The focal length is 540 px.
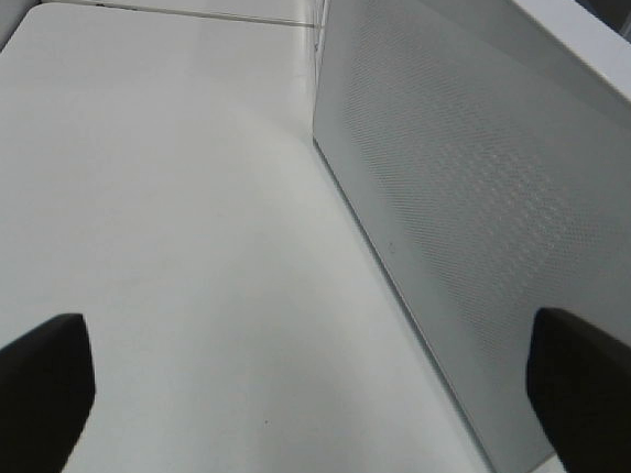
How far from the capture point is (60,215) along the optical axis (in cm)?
46.2

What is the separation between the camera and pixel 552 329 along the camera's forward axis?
4.43 inches

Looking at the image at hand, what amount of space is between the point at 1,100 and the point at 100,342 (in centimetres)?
31.3

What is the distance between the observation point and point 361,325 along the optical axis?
16.53 inches

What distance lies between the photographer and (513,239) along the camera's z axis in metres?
0.287

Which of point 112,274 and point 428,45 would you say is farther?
point 112,274

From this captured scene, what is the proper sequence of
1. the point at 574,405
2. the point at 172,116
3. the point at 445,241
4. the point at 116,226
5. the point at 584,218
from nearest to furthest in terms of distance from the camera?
the point at 574,405 → the point at 584,218 → the point at 445,241 → the point at 116,226 → the point at 172,116

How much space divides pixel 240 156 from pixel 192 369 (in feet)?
0.734

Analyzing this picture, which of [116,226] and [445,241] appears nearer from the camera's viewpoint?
[445,241]

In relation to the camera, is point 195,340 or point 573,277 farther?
point 195,340

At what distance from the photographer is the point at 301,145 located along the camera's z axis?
54.7 cm

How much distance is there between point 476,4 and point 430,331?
0.757ft

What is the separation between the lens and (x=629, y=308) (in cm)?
22.7

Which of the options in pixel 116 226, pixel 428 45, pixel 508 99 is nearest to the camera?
pixel 508 99

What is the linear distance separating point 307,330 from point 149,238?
0.156 m

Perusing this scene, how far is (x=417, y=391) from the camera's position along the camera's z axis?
15.35 inches

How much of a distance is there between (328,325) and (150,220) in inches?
7.04

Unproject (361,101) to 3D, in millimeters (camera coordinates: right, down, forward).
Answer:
(37, -106, 424)

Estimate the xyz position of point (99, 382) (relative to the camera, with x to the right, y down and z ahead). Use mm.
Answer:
(-145, 98, 372)

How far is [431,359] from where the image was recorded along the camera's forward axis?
40.7 centimetres

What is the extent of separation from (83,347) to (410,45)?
0.287 m

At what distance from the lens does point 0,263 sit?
425 mm

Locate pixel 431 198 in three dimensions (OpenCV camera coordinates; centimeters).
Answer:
(7.6, -2.5, 35.7)
